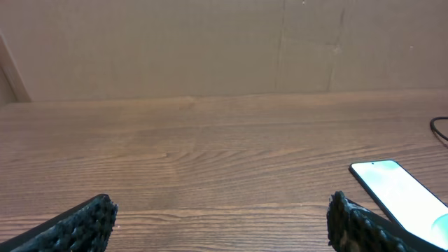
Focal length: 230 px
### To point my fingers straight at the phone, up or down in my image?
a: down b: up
a

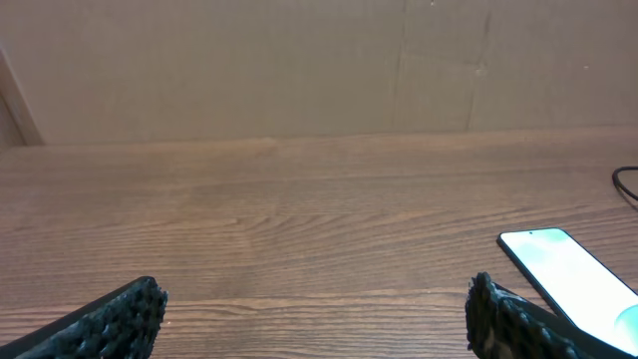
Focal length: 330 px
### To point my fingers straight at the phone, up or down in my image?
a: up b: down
b

